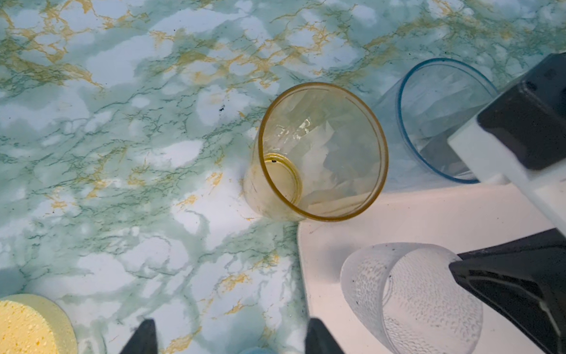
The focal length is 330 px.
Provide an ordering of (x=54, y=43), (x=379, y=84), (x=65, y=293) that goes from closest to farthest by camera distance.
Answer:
(x=65, y=293) < (x=54, y=43) < (x=379, y=84)

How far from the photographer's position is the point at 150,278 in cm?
29.1

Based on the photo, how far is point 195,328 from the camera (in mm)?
295

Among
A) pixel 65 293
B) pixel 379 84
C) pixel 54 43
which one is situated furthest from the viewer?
pixel 379 84

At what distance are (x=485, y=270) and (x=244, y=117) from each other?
0.23 metres

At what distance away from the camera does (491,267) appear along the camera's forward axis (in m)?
0.21

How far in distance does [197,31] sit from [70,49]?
0.450ft

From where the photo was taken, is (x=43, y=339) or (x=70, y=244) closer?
(x=43, y=339)

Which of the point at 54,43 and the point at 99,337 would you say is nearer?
the point at 99,337

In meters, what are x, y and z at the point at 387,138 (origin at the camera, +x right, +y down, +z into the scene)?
(0.070, -0.027, 0.243)

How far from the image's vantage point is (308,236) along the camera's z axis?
1.106 ft

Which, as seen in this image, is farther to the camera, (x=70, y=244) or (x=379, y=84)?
(x=379, y=84)

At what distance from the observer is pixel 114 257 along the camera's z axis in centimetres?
28.4

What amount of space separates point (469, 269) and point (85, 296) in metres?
0.29

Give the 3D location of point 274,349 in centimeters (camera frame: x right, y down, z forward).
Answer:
(-1.1, 14.5, 31.3)

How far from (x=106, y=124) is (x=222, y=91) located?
0.12 meters

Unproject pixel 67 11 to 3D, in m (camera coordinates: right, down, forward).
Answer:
(-0.234, -0.168, 0.307)

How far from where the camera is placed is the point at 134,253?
290 millimetres

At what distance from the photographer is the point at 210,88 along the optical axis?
0.34m

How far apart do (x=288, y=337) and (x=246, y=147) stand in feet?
0.57

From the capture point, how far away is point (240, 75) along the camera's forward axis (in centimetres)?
35.1

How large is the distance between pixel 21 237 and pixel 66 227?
1.52 inches

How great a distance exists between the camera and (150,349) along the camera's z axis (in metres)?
0.08
